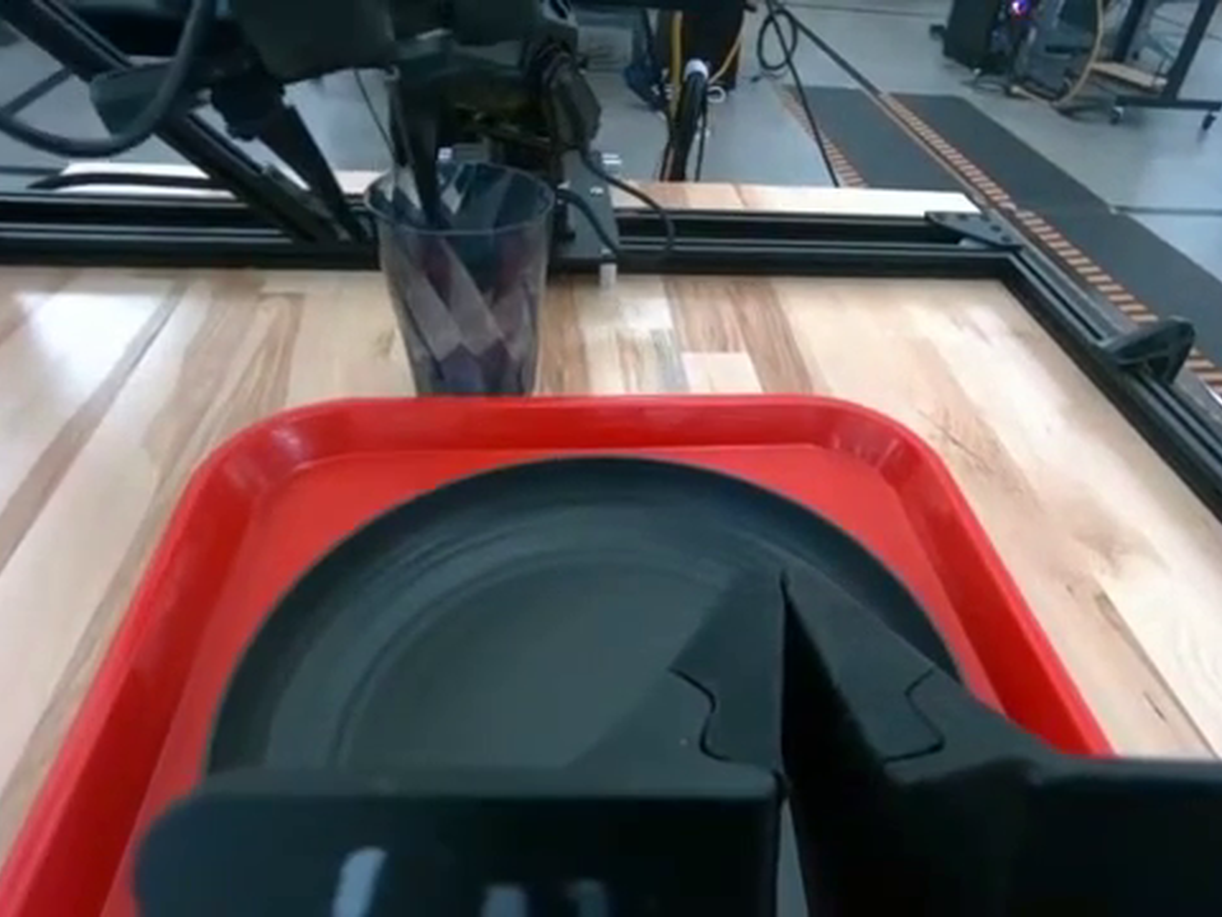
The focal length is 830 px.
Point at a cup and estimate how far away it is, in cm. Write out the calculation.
Position in the image: (467, 250)
Endpoints: (459, 164), (459, 393)
Size in pixels = 393 − 164 = 229 px
Real size ≈ 11.3 cm
Depth = focal length × real size ÷ size in pixels = 830 × 11.3 ÷ 229 = 41.0 cm
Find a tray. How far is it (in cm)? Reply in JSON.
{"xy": [332, 459], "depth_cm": 40.7}
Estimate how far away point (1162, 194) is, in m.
3.301
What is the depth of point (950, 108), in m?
3.926
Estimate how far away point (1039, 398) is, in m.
0.507
